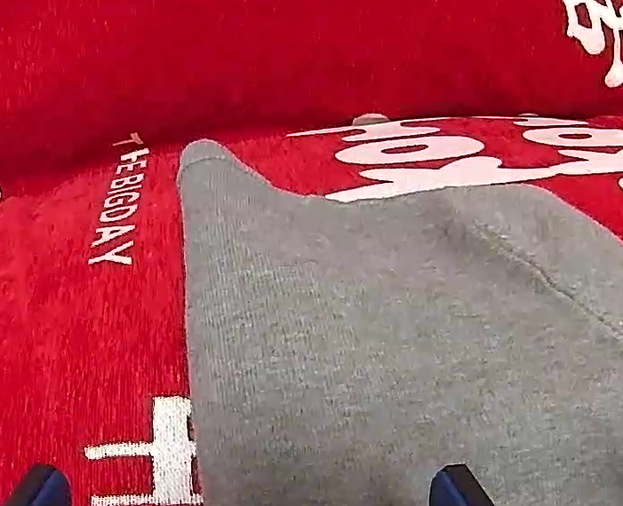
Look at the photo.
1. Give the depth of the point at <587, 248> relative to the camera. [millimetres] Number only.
231
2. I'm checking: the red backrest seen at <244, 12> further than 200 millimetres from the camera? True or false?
true
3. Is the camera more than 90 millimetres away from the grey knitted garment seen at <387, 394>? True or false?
true
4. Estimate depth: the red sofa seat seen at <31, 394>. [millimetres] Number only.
259
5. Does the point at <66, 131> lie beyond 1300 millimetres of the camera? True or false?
false
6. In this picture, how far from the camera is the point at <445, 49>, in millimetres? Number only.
523
